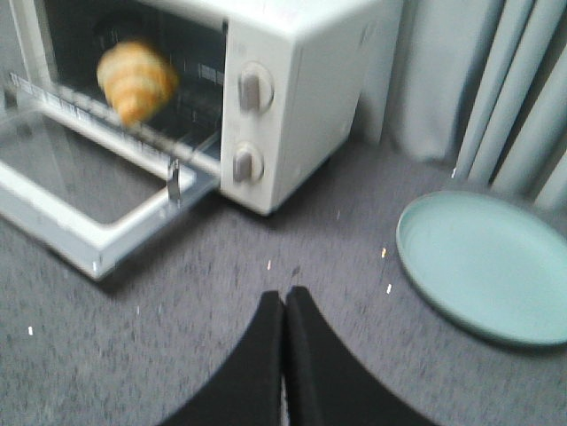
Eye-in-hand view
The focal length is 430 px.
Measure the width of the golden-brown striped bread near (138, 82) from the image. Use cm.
7.5
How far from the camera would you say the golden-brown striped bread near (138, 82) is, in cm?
44.7
